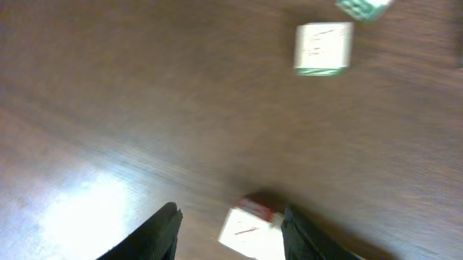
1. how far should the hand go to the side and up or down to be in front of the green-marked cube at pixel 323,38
0.065 meters to the right; 0.061 meters up
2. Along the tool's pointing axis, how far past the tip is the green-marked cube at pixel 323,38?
About 0.103 meters
